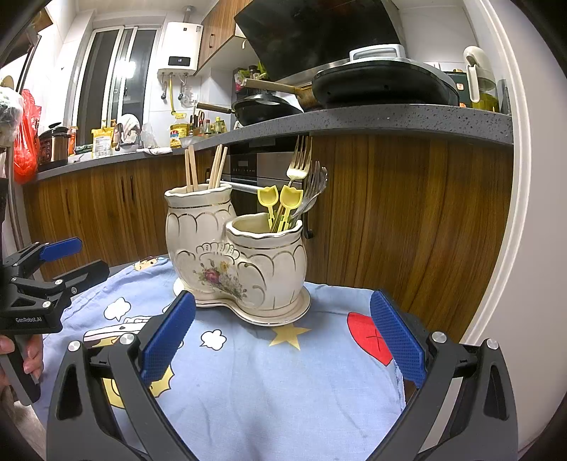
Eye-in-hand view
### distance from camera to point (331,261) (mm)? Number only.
486

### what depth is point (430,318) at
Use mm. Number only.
304

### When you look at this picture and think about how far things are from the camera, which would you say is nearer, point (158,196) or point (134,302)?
point (134,302)

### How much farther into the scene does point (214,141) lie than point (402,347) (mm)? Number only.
729

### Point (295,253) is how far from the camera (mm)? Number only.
214

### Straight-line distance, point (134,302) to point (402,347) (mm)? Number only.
324

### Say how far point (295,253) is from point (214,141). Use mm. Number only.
756

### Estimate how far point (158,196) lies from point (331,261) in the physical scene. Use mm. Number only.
1181

